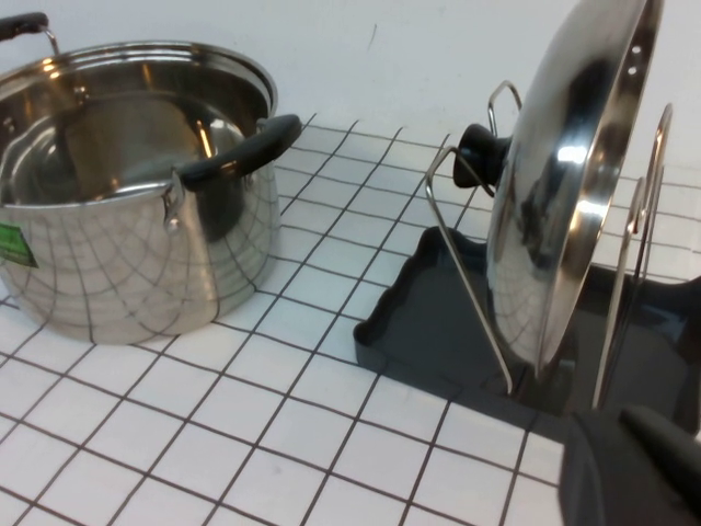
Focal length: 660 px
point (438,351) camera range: 17.7 in
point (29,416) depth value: 16.9 in
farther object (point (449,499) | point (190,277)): point (190,277)
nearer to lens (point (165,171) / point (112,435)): point (112,435)
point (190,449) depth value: 15.9 in
